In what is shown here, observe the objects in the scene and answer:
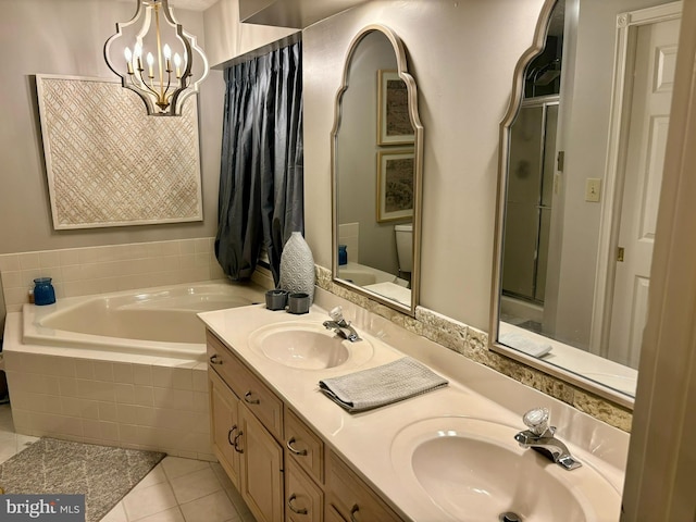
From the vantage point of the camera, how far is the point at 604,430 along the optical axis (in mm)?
1265

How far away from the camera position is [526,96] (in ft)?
4.60

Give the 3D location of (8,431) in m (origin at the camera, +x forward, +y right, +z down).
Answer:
(2.96, -1.87, 0.93)

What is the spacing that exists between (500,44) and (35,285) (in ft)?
9.99

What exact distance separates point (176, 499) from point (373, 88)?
1.98 m

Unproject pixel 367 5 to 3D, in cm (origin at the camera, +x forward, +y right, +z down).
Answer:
(198, 7, -94)

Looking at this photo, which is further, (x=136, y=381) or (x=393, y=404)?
(x=136, y=381)

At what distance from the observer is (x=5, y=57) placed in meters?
3.05

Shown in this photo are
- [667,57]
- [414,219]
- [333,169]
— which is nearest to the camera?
[667,57]

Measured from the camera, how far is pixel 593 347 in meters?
1.33

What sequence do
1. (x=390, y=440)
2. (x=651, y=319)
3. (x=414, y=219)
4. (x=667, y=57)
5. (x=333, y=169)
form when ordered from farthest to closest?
(x=333, y=169) → (x=414, y=219) → (x=390, y=440) → (x=667, y=57) → (x=651, y=319)

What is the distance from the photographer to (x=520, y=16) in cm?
139

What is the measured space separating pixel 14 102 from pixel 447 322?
9.37 ft

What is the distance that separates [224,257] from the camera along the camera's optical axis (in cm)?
362

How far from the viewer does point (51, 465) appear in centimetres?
266

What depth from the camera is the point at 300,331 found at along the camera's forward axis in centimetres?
221

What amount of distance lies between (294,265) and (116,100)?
1.78 metres

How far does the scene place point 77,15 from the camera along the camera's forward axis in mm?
3178

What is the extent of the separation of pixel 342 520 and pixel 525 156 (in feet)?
3.51

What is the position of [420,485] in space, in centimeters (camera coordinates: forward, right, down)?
(118, 16, 49)

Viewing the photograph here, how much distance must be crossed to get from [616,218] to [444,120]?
2.09 feet

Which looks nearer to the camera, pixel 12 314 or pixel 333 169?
pixel 333 169

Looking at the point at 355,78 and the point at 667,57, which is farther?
the point at 355,78
